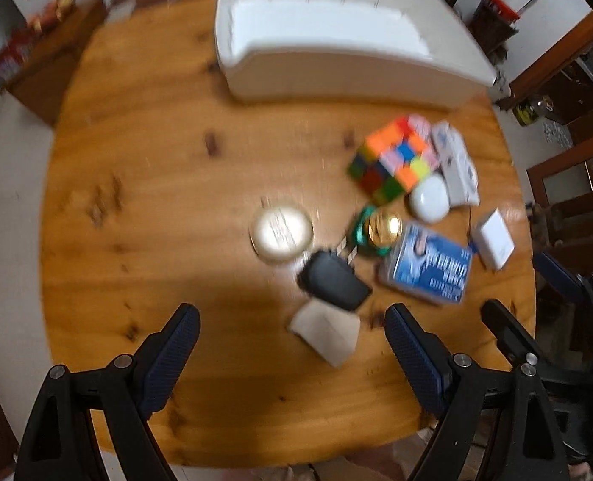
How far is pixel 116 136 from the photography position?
0.21m

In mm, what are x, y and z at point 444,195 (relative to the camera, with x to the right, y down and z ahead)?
(142, -42, 218)

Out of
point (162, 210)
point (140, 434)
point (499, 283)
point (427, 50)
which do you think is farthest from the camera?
point (427, 50)

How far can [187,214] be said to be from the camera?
208mm

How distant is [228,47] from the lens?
161mm

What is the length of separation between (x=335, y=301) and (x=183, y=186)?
160mm

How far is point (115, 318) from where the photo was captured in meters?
0.19

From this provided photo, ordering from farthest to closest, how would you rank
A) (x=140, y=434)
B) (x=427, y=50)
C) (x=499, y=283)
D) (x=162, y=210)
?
(x=427, y=50)
(x=499, y=283)
(x=162, y=210)
(x=140, y=434)

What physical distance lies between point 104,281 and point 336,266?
208mm

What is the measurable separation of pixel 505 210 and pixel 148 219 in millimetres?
404

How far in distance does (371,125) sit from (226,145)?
14.5 centimetres

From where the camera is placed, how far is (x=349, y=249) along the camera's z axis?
219 millimetres

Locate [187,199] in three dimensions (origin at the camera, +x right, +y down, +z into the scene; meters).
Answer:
(-0.094, -0.036, 0.210)

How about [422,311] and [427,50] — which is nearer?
[422,311]

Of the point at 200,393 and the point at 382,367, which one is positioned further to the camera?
the point at 382,367

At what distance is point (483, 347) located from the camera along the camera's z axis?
0.23 m

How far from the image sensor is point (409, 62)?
0.570ft

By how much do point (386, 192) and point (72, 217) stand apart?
303mm

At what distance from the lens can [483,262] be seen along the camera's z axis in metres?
0.24

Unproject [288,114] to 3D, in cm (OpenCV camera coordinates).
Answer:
(-0.7, -12.2, 23.1)

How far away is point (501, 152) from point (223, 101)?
368 millimetres

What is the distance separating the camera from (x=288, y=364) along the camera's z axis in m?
0.20

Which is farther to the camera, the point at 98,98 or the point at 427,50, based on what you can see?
the point at 427,50
